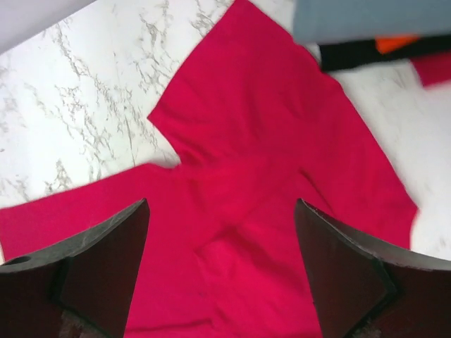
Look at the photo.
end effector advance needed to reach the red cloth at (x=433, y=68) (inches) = 6
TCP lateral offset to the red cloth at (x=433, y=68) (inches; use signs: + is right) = 8
